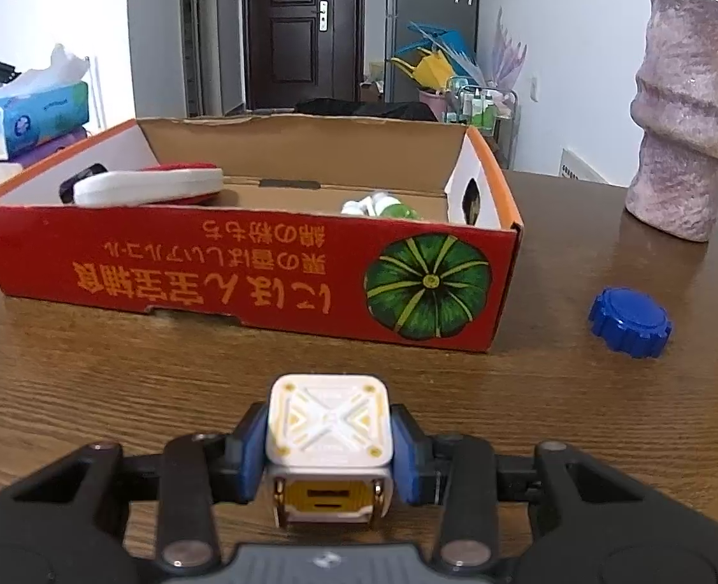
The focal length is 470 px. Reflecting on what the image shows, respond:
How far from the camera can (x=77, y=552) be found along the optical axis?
48 mm

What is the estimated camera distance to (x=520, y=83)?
5.856ft

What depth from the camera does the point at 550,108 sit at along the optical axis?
4.804ft

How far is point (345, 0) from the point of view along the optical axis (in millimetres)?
3976

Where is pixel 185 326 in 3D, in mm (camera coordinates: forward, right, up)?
(252, -96, -19)

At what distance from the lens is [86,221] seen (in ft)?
0.73

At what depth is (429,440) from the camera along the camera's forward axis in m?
0.11

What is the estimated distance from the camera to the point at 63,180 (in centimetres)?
31.7

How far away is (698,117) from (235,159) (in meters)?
0.45

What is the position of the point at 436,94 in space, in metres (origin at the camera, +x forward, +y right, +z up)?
(2.420, 0.436, 1.081)

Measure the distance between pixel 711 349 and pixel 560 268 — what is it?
0.425ft

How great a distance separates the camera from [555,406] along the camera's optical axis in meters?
0.21

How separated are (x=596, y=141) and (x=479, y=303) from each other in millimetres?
1166

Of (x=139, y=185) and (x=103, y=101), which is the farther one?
(x=103, y=101)

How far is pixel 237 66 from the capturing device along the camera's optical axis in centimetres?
417.2

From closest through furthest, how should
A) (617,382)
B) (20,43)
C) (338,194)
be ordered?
(617,382) → (338,194) → (20,43)

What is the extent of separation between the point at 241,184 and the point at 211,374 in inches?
10.67

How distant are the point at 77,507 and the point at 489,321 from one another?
204 millimetres

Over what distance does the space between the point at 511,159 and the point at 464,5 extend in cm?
132.1

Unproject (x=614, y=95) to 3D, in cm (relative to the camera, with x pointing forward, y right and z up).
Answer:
(101.1, 65.9, 50.0)

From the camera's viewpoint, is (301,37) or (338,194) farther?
(301,37)

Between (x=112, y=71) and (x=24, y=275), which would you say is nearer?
(x=24, y=275)

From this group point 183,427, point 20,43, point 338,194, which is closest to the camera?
point 183,427
